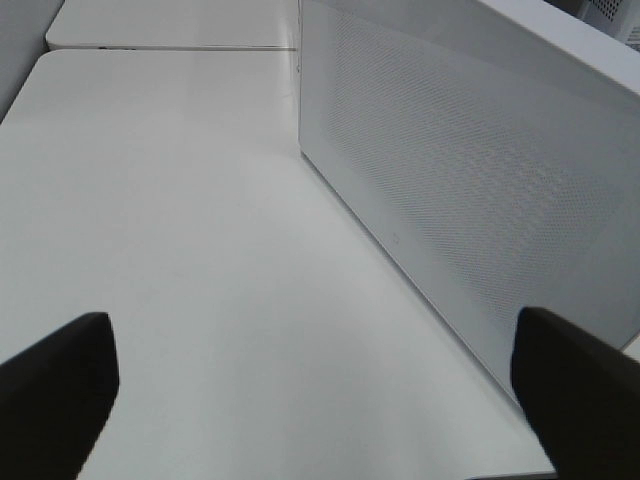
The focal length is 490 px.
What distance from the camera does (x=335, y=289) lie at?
0.427 meters

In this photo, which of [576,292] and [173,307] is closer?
[576,292]

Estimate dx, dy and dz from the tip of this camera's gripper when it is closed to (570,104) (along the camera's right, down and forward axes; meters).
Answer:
(0.119, -0.085, 0.113)

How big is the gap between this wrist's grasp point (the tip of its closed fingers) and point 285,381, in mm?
267

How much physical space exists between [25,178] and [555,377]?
54.7 centimetres

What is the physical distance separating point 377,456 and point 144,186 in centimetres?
33.9

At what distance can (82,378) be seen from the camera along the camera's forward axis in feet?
0.339

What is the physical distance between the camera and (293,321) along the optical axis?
405 millimetres

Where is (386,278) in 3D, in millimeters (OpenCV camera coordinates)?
(60, 53, 435)

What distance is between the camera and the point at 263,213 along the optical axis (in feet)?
1.594

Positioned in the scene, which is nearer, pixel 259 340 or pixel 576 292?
pixel 576 292

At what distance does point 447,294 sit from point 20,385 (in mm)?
339

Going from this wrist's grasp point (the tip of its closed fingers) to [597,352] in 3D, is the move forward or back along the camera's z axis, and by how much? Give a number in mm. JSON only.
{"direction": "back", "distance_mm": 26}

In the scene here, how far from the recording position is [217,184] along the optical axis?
1.680 feet

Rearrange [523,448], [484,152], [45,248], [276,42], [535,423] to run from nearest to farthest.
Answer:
[535,423] → [484,152] → [523,448] → [45,248] → [276,42]

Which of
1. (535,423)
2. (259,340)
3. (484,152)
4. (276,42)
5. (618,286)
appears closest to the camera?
(535,423)

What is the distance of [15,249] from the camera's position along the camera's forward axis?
453mm

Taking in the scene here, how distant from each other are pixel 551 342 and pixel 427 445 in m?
0.271

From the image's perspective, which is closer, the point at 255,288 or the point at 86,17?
the point at 255,288

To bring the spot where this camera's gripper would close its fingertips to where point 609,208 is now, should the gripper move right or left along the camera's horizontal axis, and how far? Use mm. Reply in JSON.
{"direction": "right", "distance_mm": 137}

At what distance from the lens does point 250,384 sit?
36.9 centimetres

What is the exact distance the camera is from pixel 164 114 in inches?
23.26

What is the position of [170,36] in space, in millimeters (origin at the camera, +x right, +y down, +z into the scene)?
(-212, -261, 714)

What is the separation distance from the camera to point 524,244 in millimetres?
293

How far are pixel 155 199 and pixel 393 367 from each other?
28.4 centimetres

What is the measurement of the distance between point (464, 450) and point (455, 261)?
12.9 cm

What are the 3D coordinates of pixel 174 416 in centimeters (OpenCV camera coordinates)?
(-10.2, 14.1, 35.3)
